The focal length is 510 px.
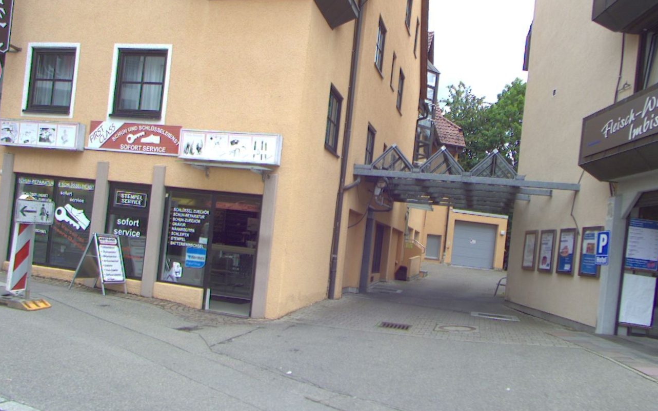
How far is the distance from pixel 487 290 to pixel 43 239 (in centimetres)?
1440

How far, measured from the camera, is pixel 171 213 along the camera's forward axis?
9.72 meters

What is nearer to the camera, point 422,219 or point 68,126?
point 68,126

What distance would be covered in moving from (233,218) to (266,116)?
5521 mm

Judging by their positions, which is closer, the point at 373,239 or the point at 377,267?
the point at 373,239

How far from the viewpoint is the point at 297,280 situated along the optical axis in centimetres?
939

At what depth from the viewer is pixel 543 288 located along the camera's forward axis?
1182 cm

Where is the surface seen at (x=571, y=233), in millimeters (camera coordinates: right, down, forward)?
(5222, 594, 10721)

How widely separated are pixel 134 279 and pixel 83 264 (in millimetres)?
925

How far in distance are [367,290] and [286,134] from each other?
274 inches

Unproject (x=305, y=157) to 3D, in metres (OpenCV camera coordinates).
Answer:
(-0.41, -0.83, 9.31)

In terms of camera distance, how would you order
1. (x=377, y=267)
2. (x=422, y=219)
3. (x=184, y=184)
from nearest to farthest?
(x=184, y=184) → (x=377, y=267) → (x=422, y=219)

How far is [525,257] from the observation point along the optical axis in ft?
42.3

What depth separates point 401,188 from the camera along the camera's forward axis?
14.2m

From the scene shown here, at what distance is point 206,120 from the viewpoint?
30.9 feet

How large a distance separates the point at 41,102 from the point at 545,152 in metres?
11.6

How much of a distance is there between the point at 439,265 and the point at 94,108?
20.5 metres

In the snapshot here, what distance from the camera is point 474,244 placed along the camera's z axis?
2955cm

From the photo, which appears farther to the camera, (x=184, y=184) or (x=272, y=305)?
(x=184, y=184)

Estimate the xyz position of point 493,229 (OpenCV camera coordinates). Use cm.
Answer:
(973, 138, 2967)

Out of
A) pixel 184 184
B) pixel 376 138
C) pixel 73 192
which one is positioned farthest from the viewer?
pixel 376 138

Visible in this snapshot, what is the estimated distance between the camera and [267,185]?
890 cm

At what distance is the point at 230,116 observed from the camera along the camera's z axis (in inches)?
368
